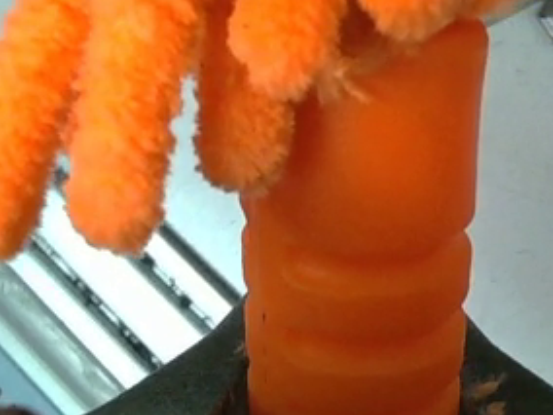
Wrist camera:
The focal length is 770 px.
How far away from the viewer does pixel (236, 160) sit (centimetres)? around 7.0 cm
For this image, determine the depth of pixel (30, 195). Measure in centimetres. around 6.5 cm
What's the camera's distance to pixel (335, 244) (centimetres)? around 7.7 cm
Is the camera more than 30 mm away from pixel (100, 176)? yes
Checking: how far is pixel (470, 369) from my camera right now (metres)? around 0.098 m
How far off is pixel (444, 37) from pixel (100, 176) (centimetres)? around 3.3 cm
